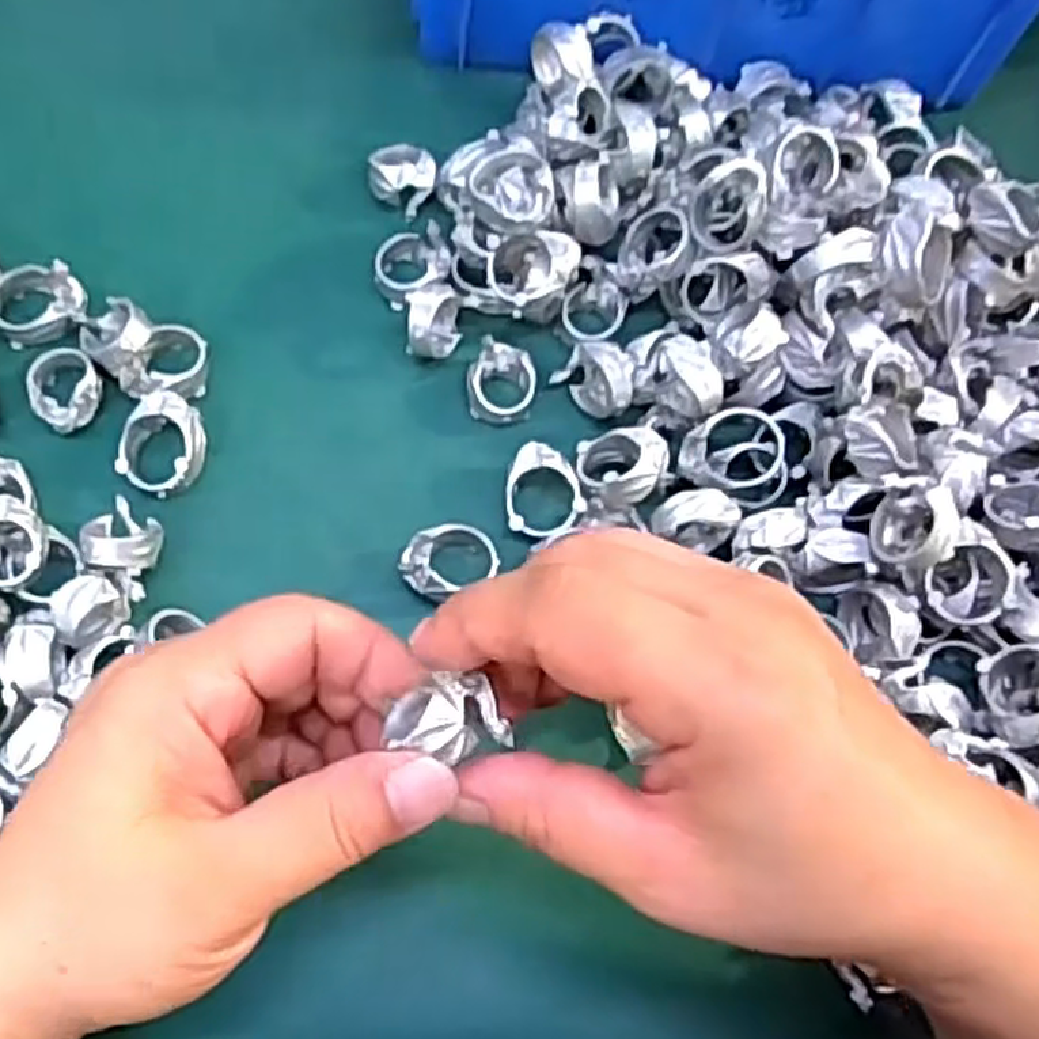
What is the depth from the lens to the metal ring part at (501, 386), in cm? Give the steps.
Edges: (497, 340), (497, 425)
Real size across the line of sight ≈ 2.9 cm
Apparent size = 425 - 340 = 85 px
Focal length ≈ 1030 px
Distance from the camera = focal length * real size / apparent size = 1030 * 2.9 / 85 = 35.1 cm
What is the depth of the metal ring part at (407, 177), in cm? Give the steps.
Edges: (409, 144), (409, 220)
Real size across the line of sight ≈ 2.8 cm
Apparent size = 220 - 144 = 76 px
Distance from the camera = focal length * real size / apparent size = 1030 * 2.8 / 76 = 37.9 cm
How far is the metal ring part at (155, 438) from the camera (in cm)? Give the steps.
Edges: (161, 389), (161, 499)
Real size across the line of sight ≈ 3.6 cm
Apparent size = 499 - 389 = 110 px
Distance from the camera = focal length * real size / apparent size = 1030 * 3.6 / 110 = 33.7 cm
